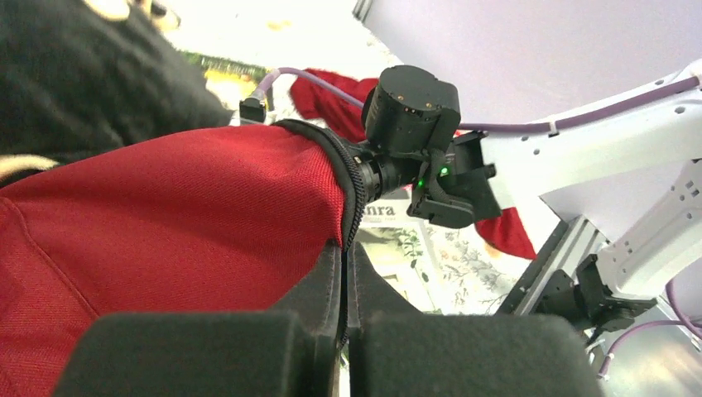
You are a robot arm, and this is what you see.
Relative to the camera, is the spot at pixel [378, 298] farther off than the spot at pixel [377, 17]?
Nope.
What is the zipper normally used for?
Fastening and unfastening fabric openings
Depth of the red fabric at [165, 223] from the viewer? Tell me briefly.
About 0.180 m.
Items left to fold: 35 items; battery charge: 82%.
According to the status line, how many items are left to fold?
There are 35 items left to fold.
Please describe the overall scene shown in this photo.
The view from a wrist or gripper camera shows dark gripper fingers at a large piece of red fabric edged with a dark zipper. Another robotic arm with white links, black joints and a purple cable reaches in from the right. Beneath them is a light patterned surface with printed material, more red fabric and a dark item, beside a pale wall.
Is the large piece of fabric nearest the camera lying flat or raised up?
Raised up
